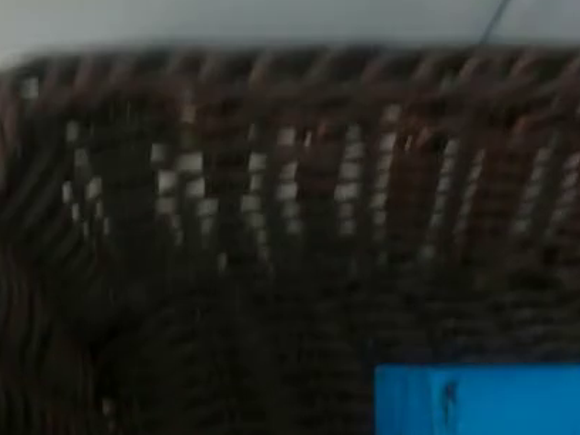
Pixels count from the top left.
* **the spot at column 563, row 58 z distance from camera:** 20.3 centimeters
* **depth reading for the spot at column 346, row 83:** 18.8 centimeters
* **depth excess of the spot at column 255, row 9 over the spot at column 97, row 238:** 7.5 centimeters
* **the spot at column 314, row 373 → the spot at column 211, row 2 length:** 11.7 centimeters
